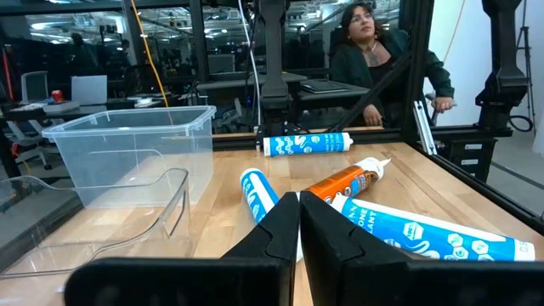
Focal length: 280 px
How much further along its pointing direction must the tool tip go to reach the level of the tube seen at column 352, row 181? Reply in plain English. Roughly 13.1 inches ahead of the tips.
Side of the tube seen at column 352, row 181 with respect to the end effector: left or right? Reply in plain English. The tube seen at column 352, row 181? right.
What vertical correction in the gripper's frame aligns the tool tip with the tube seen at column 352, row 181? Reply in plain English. Move 5.8 inches down.
